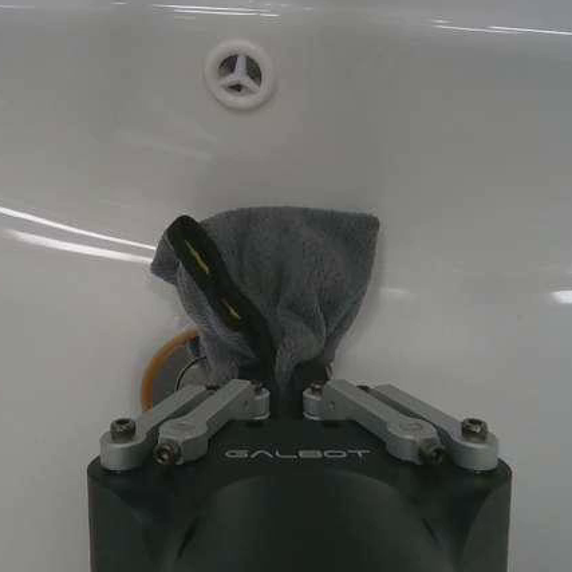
is the drain seen at (240, 77) over 6.8 cm wide
Return JSON. Answer: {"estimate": false}
Checking: how far is the washbasin seen at (476, 86) from the drain seen at (240, 77)? Give it in cm. Return JSON. Answer: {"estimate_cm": 9.2}
distance from camera to the drain seen at (240, 77)? Give it in cm. Return JSON. Answer: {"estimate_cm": 21.3}
